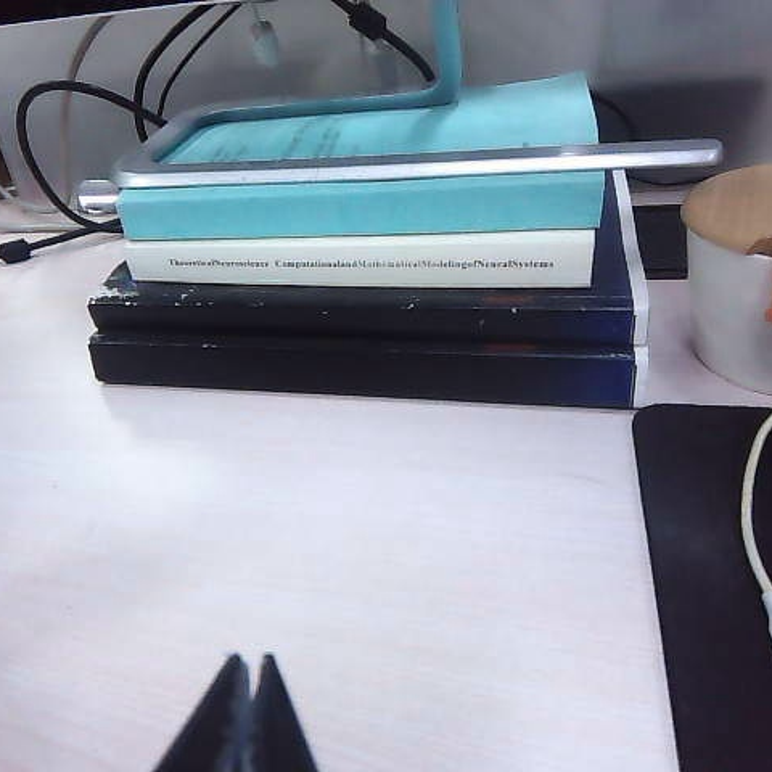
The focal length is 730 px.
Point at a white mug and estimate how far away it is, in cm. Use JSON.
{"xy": [759, 298], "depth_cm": 31.6}
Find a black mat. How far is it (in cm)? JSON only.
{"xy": [735, 595], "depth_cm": 25.6}
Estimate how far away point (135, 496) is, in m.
0.341
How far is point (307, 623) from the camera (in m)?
0.272
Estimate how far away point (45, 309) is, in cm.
51.7
